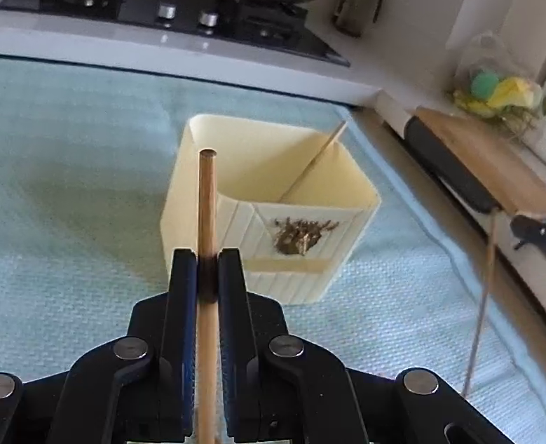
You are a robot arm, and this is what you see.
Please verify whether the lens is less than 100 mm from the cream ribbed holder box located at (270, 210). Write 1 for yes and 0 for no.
0

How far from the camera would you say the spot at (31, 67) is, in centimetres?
58.0 cm

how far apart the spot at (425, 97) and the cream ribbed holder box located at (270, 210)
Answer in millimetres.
788 mm

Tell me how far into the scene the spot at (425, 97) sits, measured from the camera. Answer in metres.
0.958 m

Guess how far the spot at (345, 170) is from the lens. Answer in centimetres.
42.1 cm

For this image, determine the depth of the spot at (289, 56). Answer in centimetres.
85.1 cm

